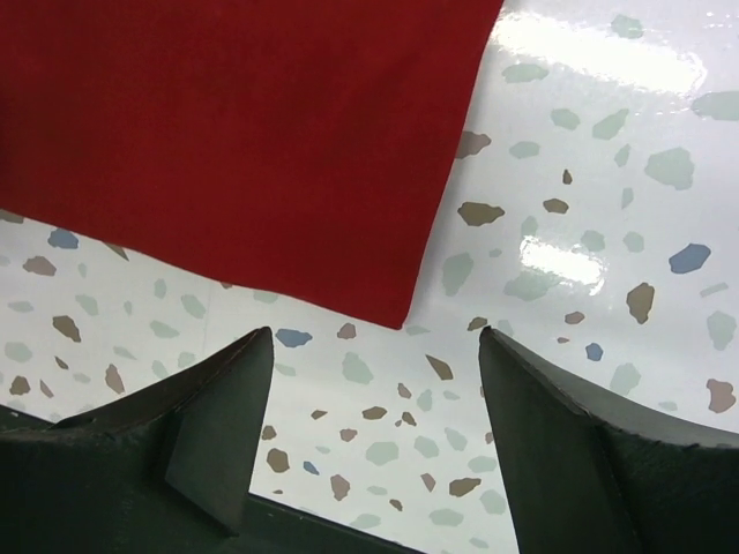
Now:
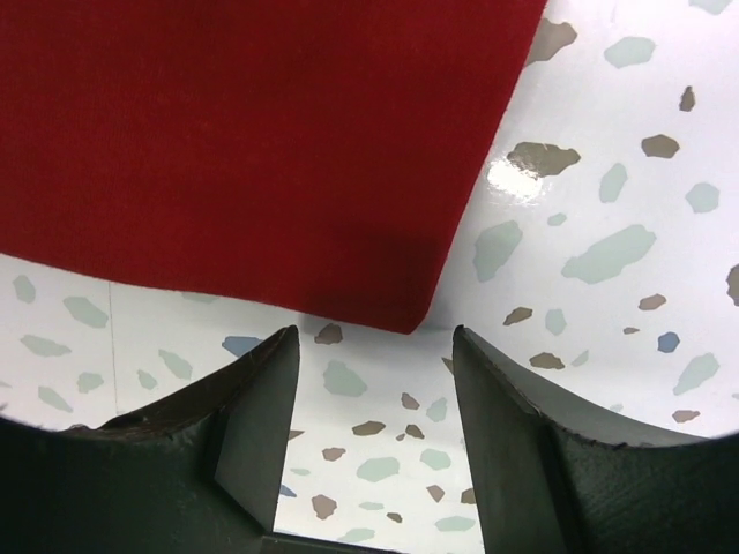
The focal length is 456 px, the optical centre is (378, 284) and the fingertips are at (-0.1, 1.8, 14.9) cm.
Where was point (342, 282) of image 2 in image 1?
[353, 289]
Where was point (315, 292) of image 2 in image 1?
[337, 295]
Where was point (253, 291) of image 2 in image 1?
[298, 290]
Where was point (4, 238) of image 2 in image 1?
[147, 241]
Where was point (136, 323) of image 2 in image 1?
[223, 316]
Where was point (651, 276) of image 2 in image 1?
[570, 297]
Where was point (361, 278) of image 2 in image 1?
[366, 286]
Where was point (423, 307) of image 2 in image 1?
[405, 309]
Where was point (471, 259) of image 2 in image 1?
[440, 278]
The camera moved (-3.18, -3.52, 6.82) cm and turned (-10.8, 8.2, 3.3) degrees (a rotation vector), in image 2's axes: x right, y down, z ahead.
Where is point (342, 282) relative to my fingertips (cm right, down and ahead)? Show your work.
Match in image 1: (353, 289)
Lens distortion: small
Corrected for the turn = (353, 289) rotated by (10.8, -8.2, -3.3) degrees = (283, 205)
Parallax in y = 205 - 282 = -77 px
Pixels from centre = 205 - 284 = -79 px
Depth = (focal length · move down - pixels from centre · move ahead) / parallax = (456 · (-3.52) - (-79) · 6.82) / (-77) = (-1605.12 - (-538.78)) / (-77) = -1066.34 / (-77) = 13.8 cm
Right of the camera = (x - centre x) · depth / focal length = (342 - 378) · 13.8 / 456 = -1.1 cm
Down from the camera = (y - centre y) · depth / focal length = (282 - 284) · 13.8 / 456 = -0.1 cm
Offset = (right, down, depth) - fingertips = (-1.1, -0.1, 13.8) - (-0.1, 1.8, 14.9) = (-1.0, -1.9, -1.1) cm
Between the fingers? no
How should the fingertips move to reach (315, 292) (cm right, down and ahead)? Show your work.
Match in image 1: (337, 295)
Lens distortion: small
Corrected for the turn = (337, 295) rotated by (10.8, -8.2, -3.3) degrees = (267, 212)
Parallax in y = 212 - 292 = -80 px
Pixels from centre = 212 - 284 = -72 px
Depth = (focal length · move down - pixels from centre · move ahead) / parallax = (456 · (-3.52) - (-72) · 6.82) / (-80) = (-1605.12 - (-491.04)) / (-80) = -1114.08 / (-80) = 13.9 cm
Right of the camera = (x - centre x) · depth / focal length = (315 - 378) · 13.9 / 456 = -1.9 cm
Down from the camera = (y - centre y) · depth / focal length = (292 - 284) · 13.9 / 456 = 0.2 cm
Offset = (right, down, depth) - fingertips = (-1.9, 0.2, 13.9) - (-0.1, 1.8, 14.9) = (-1.8, -1.6, -1.0) cm
Between the fingers? maybe
